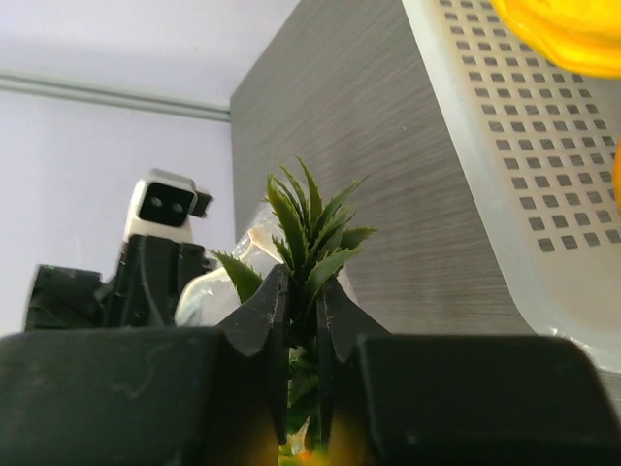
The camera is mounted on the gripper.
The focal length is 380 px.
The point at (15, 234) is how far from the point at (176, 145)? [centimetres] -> Straight line: 35.0 cm.
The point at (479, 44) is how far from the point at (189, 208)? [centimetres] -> Straight line: 25.3 cm.
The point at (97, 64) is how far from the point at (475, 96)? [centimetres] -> Straight line: 72.8 cm.
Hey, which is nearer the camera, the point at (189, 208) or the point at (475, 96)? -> The nearer one is the point at (475, 96).
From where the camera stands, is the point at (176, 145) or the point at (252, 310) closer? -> The point at (252, 310), by the look of it.
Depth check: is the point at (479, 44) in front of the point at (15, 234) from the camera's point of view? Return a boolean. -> true
